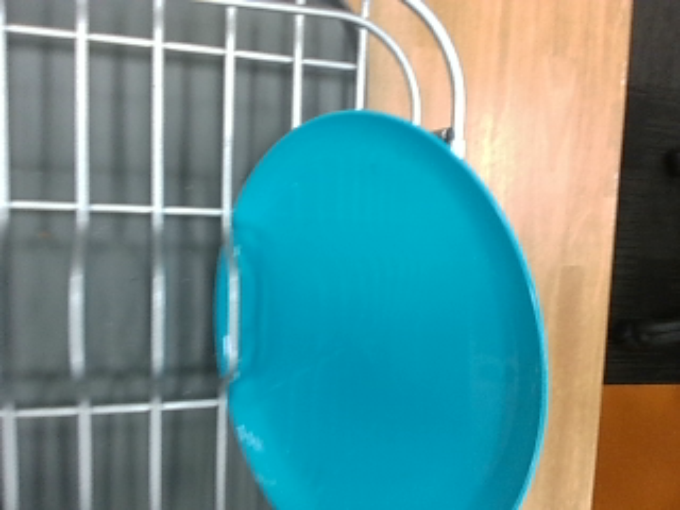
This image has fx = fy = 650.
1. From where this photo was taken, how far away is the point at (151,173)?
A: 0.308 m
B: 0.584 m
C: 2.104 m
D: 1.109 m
A
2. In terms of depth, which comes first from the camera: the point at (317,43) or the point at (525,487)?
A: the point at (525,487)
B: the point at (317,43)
A
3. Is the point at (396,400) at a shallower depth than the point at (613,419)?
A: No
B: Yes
B
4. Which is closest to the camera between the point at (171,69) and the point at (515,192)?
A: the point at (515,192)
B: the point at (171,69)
B
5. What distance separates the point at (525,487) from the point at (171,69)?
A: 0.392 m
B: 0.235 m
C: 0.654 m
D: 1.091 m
B
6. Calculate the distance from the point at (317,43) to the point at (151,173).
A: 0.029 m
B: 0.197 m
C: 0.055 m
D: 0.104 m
D
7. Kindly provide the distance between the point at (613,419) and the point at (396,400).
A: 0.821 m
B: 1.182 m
B
